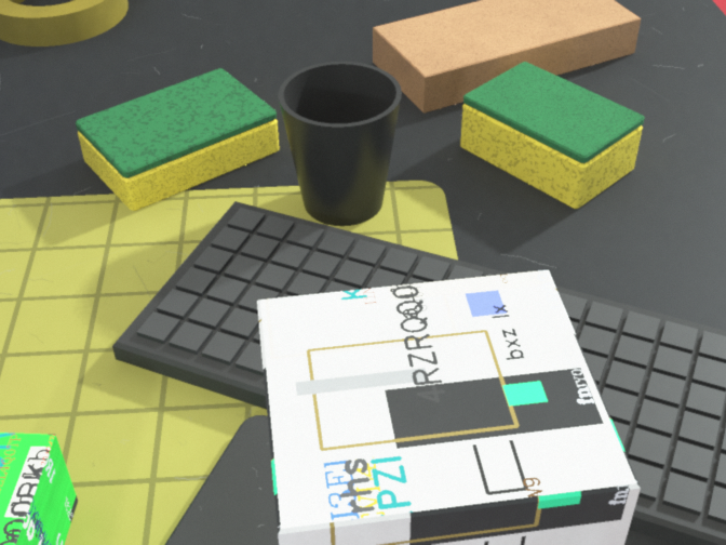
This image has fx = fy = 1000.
Q1. Need to know the nearer one: the box @ 498,43 or the sponge @ 551,133.
A1. Of the box @ 498,43 and the sponge @ 551,133, the lower depth value goes to the sponge.

Q2. Depth reading at the cup @ 344,151?
A2. The cup @ 344,151 sits 55.1 cm from the camera.

Q3. Of the two, the spot at pixel 578,45 and the spot at pixel 325,200, which one is farther back?
A3. Ranking the spot at pixel 578,45 and the spot at pixel 325,200 by depth, the farther comes out as the spot at pixel 578,45.

Q4. What's the distance from my viewpoint to the spot at pixel 29,346?
A4. In this image, the depth of the spot at pixel 29,346 is roughly 52.4 cm.

Q5. the depth at the spot at pixel 591,38?
A5. Along the camera's viewing axis, the spot at pixel 591,38 is 71.6 cm out.

Q6. Compute the depth of the spot at pixel 64,158 in camera coordinates.
A6. Looking through the camera, the spot at pixel 64,158 is about 65.3 cm away.

Q7. I'm wondering how far the box @ 498,43 is from the sponge @ 551,133.
A7. Taking depth into account, the sponge @ 551,133 and the box @ 498,43 are 13.1 cm apart.

Q8. Estimate depth: the spot at pixel 526,105.
A8. The spot at pixel 526,105 has a depth from the camera of 62.0 cm.

